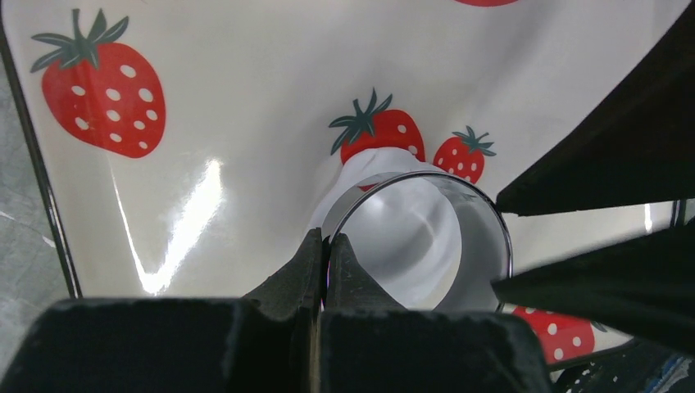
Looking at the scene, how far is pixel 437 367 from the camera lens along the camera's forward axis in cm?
3.0

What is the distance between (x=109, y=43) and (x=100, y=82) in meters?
0.018

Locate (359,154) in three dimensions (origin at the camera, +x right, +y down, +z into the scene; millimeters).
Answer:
(7, -23, 187)

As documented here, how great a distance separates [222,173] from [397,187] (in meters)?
0.087

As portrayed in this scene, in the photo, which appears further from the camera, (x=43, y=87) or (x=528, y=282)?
(x=43, y=87)

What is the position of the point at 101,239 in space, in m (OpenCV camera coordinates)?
(-0.120, 0.020, 0.171)

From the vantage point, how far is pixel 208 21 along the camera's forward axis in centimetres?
16.4

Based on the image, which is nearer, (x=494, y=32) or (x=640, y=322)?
(x=640, y=322)

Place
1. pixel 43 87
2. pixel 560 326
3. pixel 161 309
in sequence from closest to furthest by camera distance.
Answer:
pixel 161 309, pixel 43 87, pixel 560 326

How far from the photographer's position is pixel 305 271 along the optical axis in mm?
98

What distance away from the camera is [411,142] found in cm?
19.5

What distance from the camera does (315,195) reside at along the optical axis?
0.189 meters

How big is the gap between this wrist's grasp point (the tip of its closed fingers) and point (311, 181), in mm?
48

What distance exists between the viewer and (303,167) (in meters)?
0.185

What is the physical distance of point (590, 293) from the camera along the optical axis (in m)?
0.090

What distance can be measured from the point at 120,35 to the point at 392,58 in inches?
5.10

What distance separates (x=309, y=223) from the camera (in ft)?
0.627

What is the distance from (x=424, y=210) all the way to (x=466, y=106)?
0.070 metres

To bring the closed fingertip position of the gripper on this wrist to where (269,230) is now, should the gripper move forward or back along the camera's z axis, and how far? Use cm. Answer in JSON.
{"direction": "forward", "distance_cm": 3.8}

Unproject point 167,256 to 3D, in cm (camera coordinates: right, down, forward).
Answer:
(-9.1, 3.0, 17.9)

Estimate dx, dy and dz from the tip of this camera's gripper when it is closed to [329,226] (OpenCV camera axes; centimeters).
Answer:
(-0.1, -0.6, 0.1)

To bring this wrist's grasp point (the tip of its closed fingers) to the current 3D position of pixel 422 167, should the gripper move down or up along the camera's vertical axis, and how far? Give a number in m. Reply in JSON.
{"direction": "up", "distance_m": 0.035}

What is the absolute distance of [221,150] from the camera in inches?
6.90

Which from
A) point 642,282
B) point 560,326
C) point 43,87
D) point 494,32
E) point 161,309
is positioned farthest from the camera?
point 560,326

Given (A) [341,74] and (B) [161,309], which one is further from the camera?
(A) [341,74]

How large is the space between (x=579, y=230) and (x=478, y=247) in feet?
0.361

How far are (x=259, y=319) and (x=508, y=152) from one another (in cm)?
20.4
